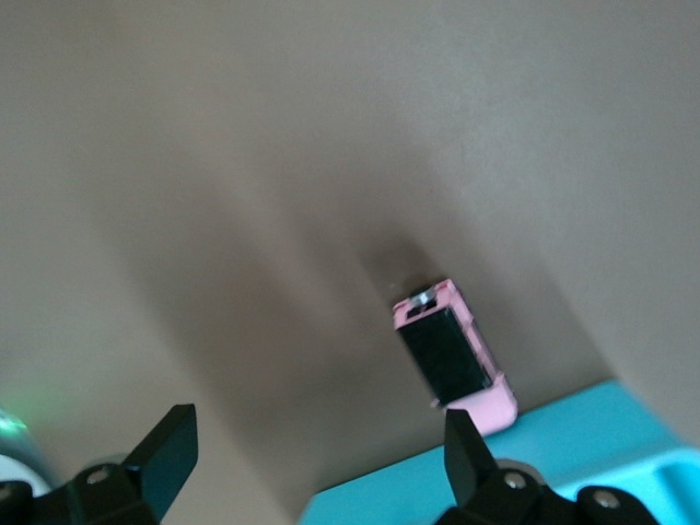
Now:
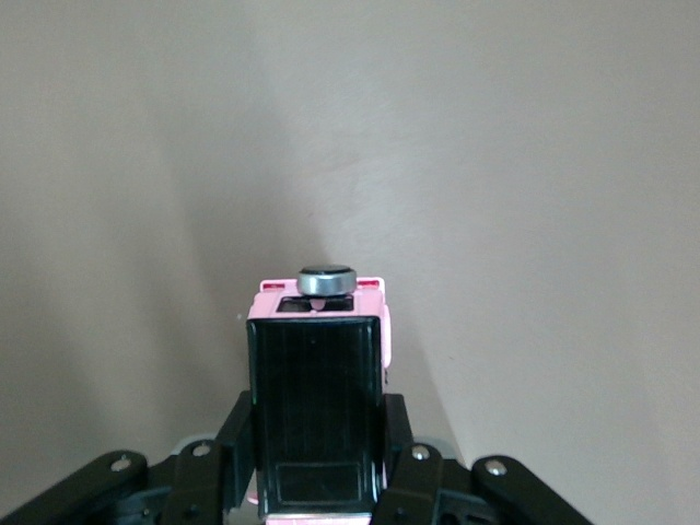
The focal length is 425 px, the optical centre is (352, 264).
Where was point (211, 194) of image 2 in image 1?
[349, 194]
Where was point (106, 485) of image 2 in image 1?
on the gripper
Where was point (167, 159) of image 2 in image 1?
[310, 175]
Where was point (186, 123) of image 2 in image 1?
[317, 143]
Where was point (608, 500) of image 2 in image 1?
out of view
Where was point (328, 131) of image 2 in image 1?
[431, 116]
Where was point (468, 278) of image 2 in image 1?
[590, 212]
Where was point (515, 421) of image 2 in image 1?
[665, 335]
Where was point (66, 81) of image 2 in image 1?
[229, 139]
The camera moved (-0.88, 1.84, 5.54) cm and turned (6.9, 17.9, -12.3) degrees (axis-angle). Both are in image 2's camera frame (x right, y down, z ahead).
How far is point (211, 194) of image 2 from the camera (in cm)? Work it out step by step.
Same point in image 1: (349, 194)
Lens distortion: small
Without the rotation = (349, 194) rotated by (-6.9, -17.9, 12.3) degrees = (224, 230)
Shift in y = 230 − 194 = 36 px
Pixels from centre = 230 − 264 = -34 px
Depth = (focal length × move down − pixels from centre × move ahead) / shift = (425 × 1.84 − (-34) × 5.54) / 36 = (782 − (-188.36)) / 36 = 970.36 / 36 = 27.0 cm
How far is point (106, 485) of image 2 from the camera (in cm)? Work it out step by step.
Same point in image 1: it moves with the camera, so can't triangulate
Depth ≈ 10.1 cm
